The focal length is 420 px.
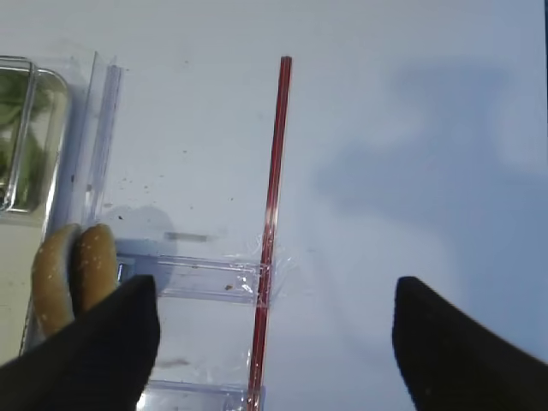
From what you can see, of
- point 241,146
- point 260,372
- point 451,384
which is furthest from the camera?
point 241,146

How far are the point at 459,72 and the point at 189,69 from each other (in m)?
0.270

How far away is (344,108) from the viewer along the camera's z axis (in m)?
0.415

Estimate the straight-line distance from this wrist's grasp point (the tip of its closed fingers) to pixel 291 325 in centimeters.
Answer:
27.5

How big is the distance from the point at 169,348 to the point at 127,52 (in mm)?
286

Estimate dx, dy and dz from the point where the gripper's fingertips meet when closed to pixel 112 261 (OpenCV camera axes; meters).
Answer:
(-0.119, 0.017, 0.186)

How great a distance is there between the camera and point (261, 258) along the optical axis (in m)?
0.389

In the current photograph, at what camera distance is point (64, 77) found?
0.411 m

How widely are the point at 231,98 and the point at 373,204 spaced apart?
17.3 cm

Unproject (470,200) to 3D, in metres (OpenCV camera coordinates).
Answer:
(0.186, 0.008, 0.403)

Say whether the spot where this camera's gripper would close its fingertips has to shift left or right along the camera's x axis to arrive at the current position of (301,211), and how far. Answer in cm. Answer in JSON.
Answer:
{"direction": "right", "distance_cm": 2.4}

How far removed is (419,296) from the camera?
103 mm

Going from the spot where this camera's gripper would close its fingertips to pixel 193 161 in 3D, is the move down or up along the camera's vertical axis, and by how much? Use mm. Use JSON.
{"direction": "up", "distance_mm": 63}

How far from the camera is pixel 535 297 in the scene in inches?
15.32

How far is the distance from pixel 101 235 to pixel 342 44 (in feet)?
0.954

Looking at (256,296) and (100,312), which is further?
(256,296)

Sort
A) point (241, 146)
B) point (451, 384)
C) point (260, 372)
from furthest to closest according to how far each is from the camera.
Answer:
1. point (241, 146)
2. point (260, 372)
3. point (451, 384)

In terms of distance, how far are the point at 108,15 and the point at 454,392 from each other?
450 millimetres

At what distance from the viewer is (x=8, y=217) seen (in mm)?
386

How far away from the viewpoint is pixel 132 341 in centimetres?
10.1

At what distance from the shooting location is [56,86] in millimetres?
399

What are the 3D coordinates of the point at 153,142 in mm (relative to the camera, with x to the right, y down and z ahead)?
(-118, -48, 404)

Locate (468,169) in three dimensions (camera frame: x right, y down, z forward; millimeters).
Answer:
(187, -23, 408)

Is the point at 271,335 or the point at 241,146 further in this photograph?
the point at 241,146

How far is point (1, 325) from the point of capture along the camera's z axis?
370 millimetres

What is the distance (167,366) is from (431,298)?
1.069 ft
